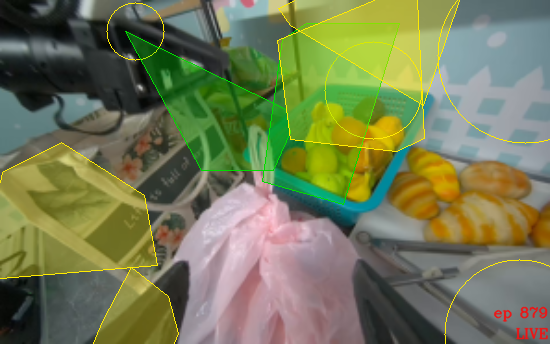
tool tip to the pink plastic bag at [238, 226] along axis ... 9 cm
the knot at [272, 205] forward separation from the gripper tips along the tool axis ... 10 cm
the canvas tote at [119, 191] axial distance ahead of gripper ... 16 cm
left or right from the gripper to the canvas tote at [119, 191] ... Left
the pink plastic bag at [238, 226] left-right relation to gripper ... Left
